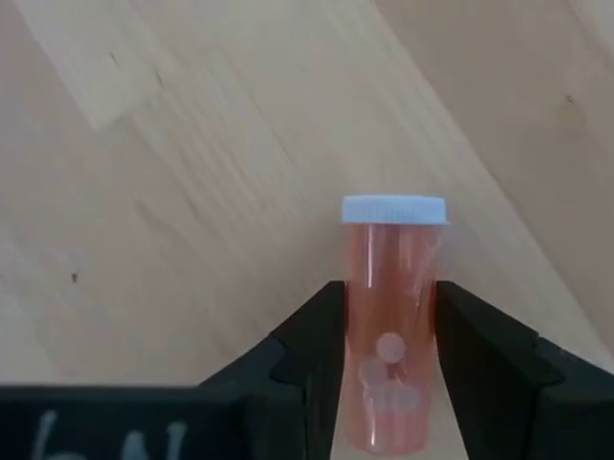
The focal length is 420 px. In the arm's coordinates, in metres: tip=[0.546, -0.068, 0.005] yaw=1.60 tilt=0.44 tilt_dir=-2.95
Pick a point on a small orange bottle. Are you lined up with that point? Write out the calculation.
Small orange bottle: pixel (395, 222)
Spot straight below the gripper: (391, 297)
Error right in the image ≈ 0.001 m
Error up in the image ≈ 0.018 m
Image right, in the arm's axes = (cos(yaw), sin(yaw)) = (cos(1.60), sin(1.60)) = (-0.029, 1.000)
Image up, in the arm's axes = (-sin(yaw), cos(yaw)) = (-1.000, -0.029)
Move = error right · image right + error up · image up = 0.001 · (-0.029, 1.000) + 0.018 · (-1.000, -0.029) = (-0.018, 0.000) m
Target = tip + move = (0.546, -0.068) + (-0.018, 0.000) = (0.528, -0.068) m
Distance to move = √((-0.018)² + 0.000²) = 0.018 m
Lined up (within 0.02 m)? 0.018 < 0.02, so yes
